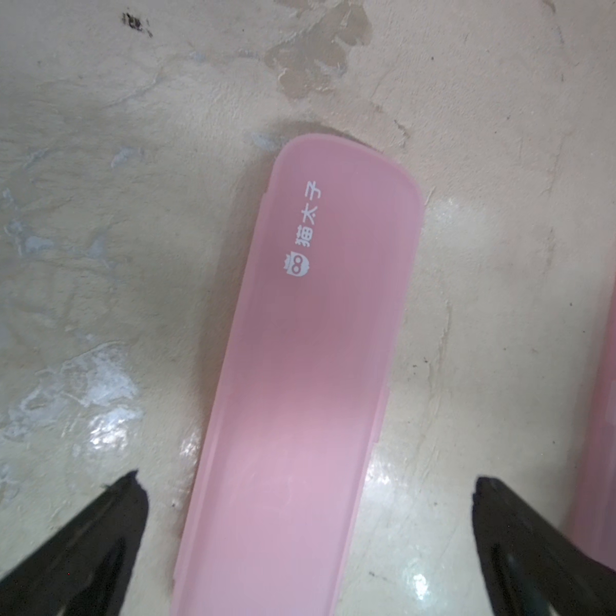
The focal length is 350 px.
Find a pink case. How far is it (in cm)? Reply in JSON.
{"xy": [295, 420], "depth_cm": 14.8}
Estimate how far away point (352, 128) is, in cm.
17.0
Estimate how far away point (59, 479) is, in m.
0.141
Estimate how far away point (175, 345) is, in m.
0.152
